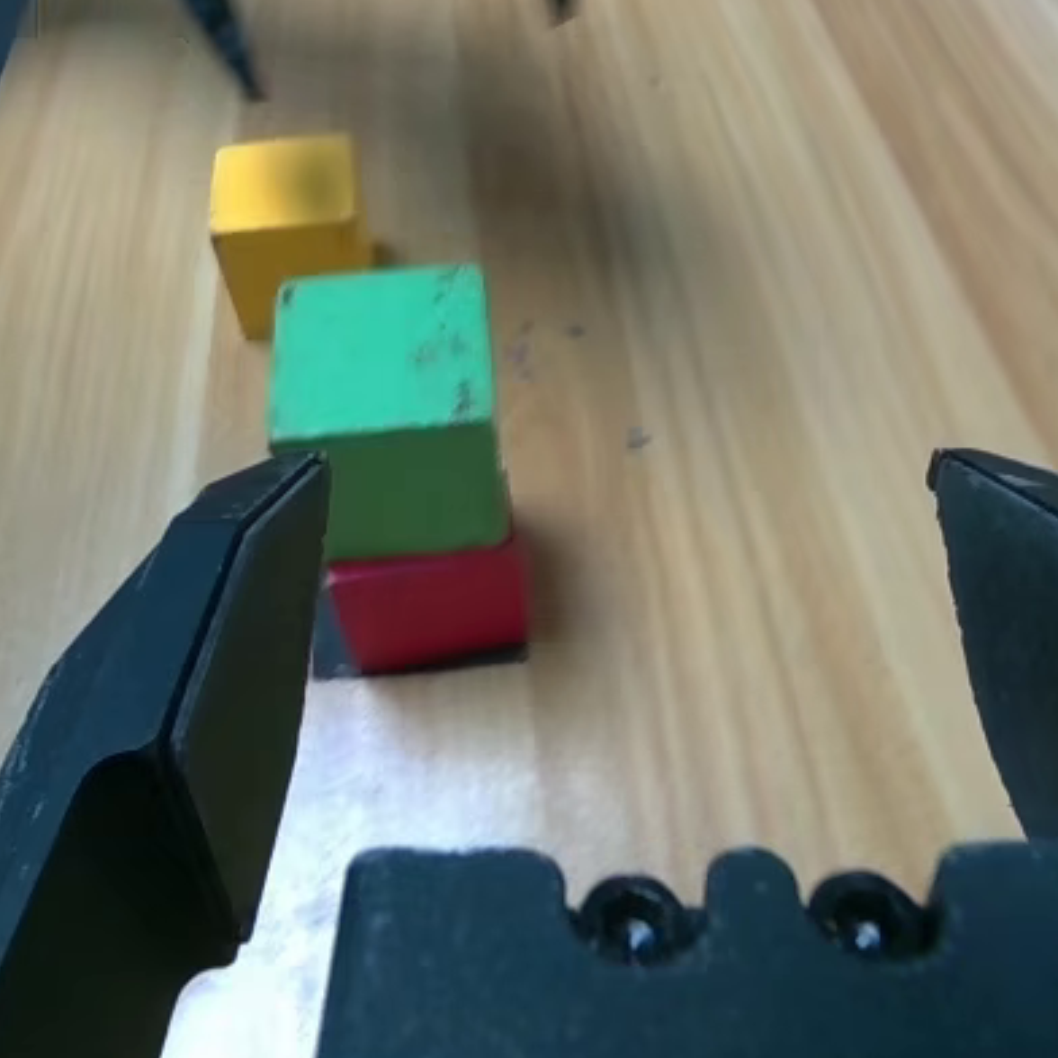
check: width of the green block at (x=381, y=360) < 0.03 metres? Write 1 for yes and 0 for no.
0
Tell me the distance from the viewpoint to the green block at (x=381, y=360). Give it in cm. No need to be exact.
20 centimetres
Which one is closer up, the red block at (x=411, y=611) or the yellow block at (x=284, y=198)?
the red block
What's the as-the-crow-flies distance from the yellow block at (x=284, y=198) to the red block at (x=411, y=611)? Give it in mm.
130 millimetres
